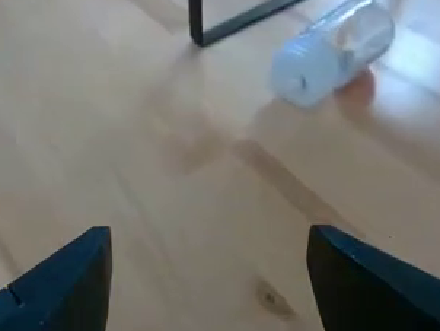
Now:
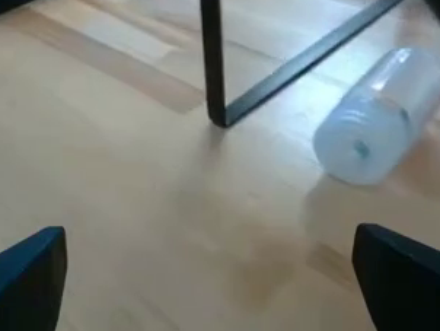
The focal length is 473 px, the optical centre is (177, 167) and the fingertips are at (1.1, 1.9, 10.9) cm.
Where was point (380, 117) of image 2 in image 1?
[321, 55]
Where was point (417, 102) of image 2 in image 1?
[361, 46]
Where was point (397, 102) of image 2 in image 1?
[340, 44]
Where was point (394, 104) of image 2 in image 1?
[337, 45]
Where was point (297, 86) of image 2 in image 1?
[273, 20]
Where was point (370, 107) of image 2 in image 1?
[315, 45]
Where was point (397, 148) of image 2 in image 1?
[331, 82]
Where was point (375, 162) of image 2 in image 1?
[311, 92]
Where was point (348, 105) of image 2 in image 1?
[298, 41]
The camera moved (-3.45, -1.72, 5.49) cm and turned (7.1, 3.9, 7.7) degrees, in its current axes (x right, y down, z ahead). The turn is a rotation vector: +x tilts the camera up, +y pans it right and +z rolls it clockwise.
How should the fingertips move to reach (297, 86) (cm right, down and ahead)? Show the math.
Match in image 1: (273, 20)
Lens distortion: small
Without the rotation = (273, 20) rotated by (-7.1, -3.9, -7.7) degrees = (222, 74)
Parallax in x = 222 − 297 = -75 px
Pixels from centre = 222 − 177 = 45 px
Depth = (focal length × move right − pixels from centre × move ahead) / parallax = (473 × (-3.45) − 45 × 5.49) / (-75) = (-1631.85 − 247.05) / (-75) = -1878.9 / (-75) = 25.1 cm
Right of the camera = (x − centre x) × depth / focal length = (297 − 177) × 25.1 / 473 = 6.4 cm
Down from the camera = (y − centre y) × depth / focal length = (86 − 167) × 25.1 / 473 = -4.3 cm
Offset = (right, down, depth) − fingertips = (6.4, -4.3, 25.1) − (1.1, 1.9, 10.9) = (5.3, -6.2, 14.2) cm
Between the fingers? no
